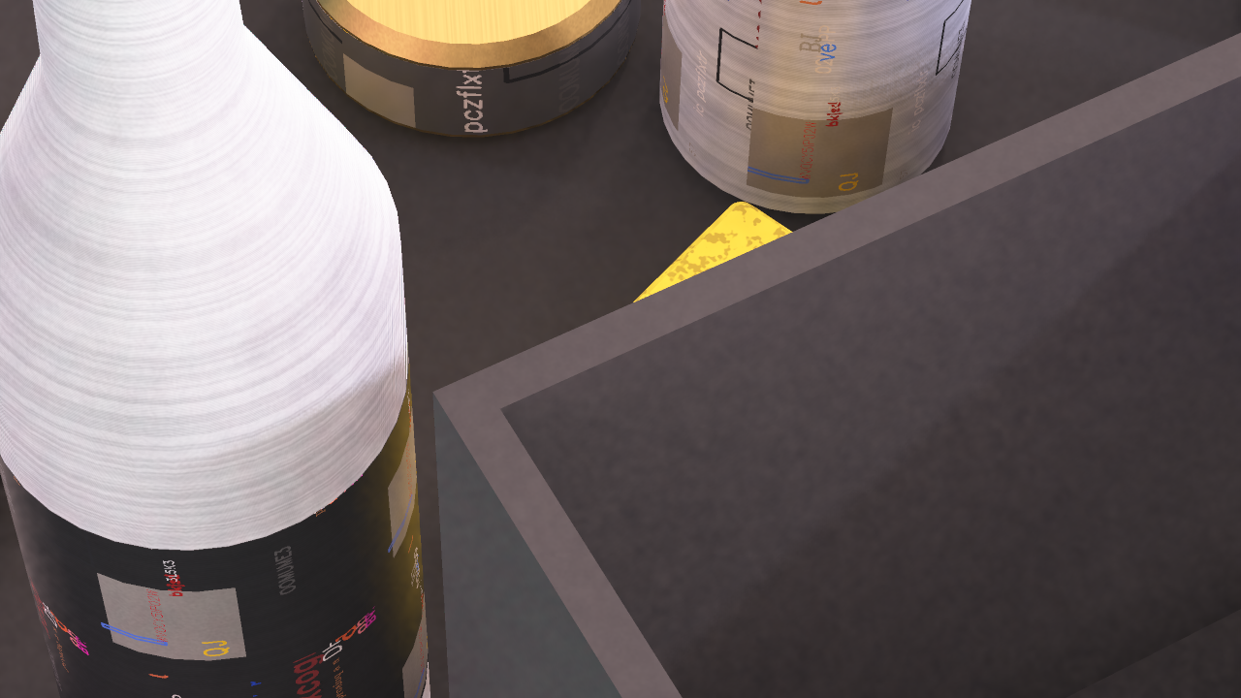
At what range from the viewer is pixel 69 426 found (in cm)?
52.9

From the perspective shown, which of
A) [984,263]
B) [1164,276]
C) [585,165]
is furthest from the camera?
[585,165]

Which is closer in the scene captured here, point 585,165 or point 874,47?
point 874,47

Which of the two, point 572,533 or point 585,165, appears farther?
point 585,165

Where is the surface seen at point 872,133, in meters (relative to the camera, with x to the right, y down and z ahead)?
(0.059, -0.050, 0.756)

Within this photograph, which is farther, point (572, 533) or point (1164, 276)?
point (1164, 276)

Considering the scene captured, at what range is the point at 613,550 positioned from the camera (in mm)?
545

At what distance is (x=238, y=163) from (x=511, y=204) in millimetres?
282

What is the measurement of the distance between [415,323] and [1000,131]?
0.155 metres

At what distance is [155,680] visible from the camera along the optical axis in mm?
598

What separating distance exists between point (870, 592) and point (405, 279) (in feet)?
0.650

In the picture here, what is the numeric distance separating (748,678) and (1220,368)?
0.352 feet

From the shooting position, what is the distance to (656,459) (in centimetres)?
52.8

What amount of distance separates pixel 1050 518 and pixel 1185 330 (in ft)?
0.178

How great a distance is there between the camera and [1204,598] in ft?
2.315

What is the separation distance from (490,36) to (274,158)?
0.862 ft

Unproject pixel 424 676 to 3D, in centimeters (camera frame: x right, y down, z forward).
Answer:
(-4.0, 6.7, 66.2)

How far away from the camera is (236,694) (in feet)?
1.971

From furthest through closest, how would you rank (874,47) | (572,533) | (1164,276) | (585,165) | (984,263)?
(585,165) → (874,47) → (1164,276) → (984,263) → (572,533)

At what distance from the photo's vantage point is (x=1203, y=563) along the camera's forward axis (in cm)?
68.9

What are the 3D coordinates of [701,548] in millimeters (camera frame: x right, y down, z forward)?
(14, 35, 562)

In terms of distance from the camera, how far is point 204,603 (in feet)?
1.875

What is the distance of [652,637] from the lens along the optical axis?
57.9cm
